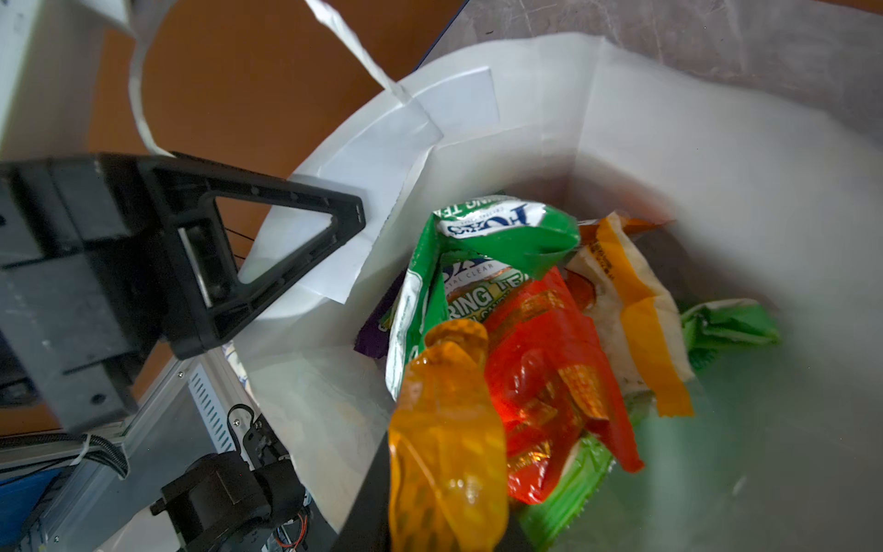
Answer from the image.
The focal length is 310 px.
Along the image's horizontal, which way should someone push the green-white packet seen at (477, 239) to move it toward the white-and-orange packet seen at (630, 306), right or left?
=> Right.
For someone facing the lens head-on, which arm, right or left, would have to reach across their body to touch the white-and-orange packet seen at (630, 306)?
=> Right.
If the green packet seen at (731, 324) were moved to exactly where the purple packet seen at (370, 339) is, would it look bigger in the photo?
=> No.
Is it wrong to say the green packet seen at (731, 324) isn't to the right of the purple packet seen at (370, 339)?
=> Yes.
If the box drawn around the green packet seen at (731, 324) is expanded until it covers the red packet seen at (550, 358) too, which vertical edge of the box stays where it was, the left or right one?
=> Right.
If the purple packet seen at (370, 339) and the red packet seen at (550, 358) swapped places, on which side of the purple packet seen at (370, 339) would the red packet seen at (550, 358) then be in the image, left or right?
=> Left.
